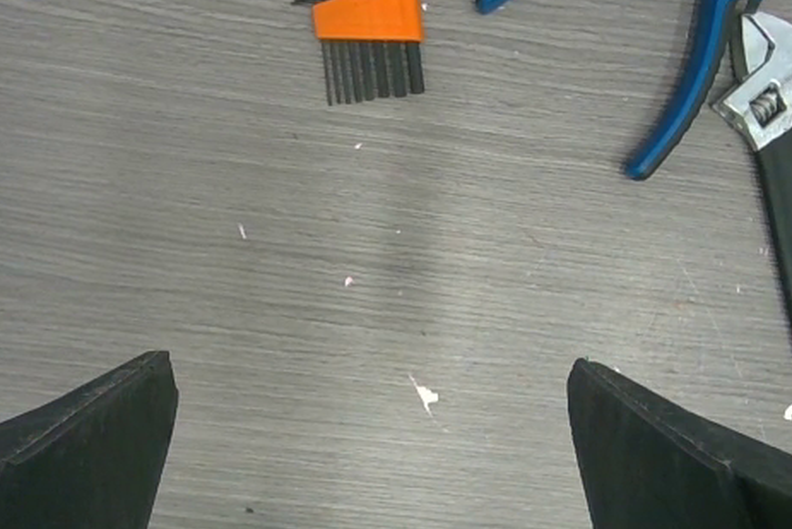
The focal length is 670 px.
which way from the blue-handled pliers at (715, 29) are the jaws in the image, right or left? left
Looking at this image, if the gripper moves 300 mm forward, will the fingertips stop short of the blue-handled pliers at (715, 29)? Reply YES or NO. NO
